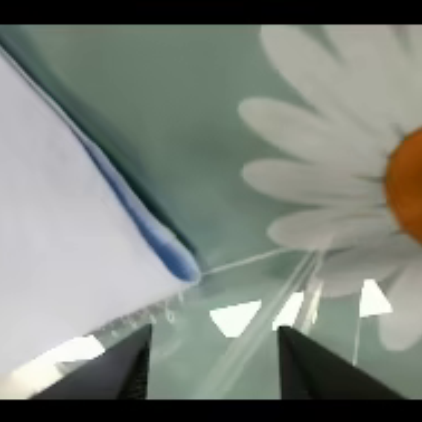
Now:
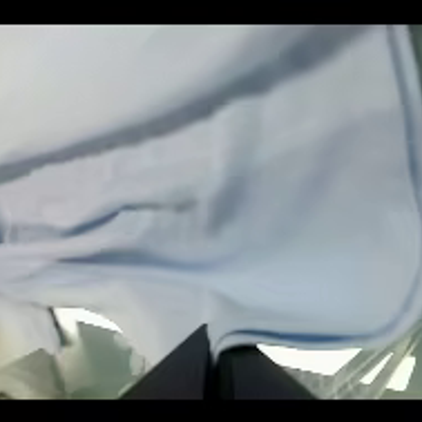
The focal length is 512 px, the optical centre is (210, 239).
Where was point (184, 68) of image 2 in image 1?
out of view
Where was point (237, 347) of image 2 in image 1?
on the gripper
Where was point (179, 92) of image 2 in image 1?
out of view
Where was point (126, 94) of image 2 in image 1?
out of view
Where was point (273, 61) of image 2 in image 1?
out of view
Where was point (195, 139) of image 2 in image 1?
out of view
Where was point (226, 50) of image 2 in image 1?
out of view
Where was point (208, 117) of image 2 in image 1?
out of view
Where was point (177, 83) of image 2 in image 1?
out of view
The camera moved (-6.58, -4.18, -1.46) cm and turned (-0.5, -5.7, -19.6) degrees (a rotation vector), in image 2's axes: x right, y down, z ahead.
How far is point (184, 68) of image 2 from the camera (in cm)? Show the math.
In image 1: out of view, so can't triangulate
Depth by eye ≈ 24.5 cm
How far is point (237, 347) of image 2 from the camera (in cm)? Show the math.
In image 1: it moves with the camera, so can't triangulate
Depth by eye ≈ 17.0 cm
